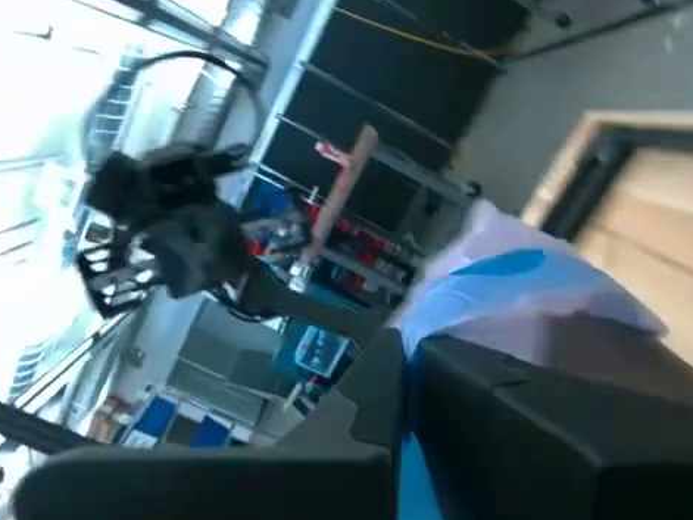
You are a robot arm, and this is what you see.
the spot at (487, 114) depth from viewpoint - 14.4 ft.
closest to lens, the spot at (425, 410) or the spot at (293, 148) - The spot at (425, 410).
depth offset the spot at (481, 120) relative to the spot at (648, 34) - 7.2 ft.
